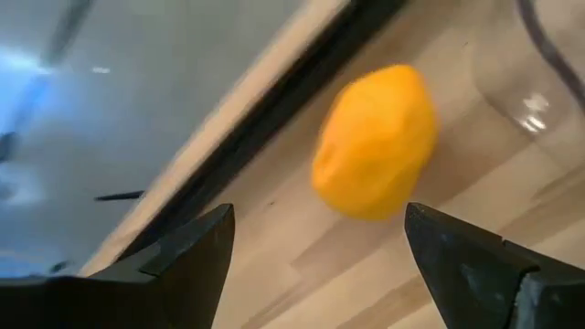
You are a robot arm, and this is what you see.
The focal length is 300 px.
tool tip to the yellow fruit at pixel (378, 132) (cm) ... 4.3
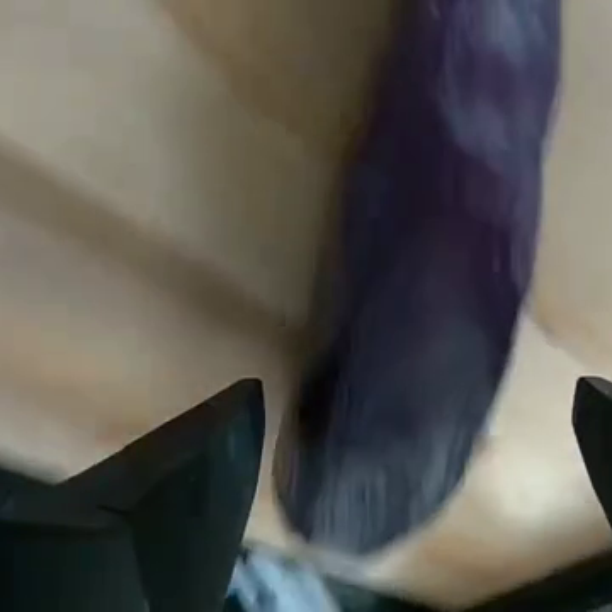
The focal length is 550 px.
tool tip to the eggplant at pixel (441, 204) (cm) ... 3.9
